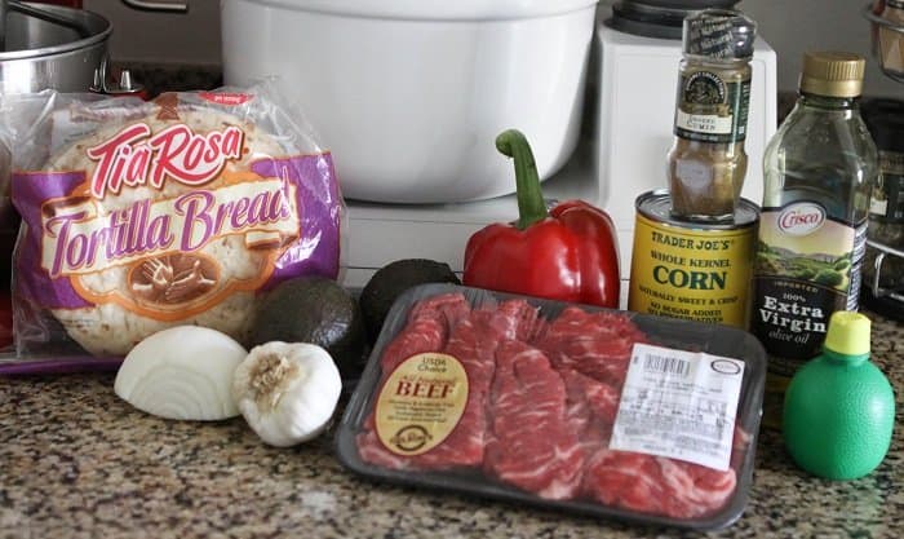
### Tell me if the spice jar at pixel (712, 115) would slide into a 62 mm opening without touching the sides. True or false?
true

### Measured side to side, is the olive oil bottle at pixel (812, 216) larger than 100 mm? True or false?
false

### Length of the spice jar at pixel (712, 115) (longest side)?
about 113 mm

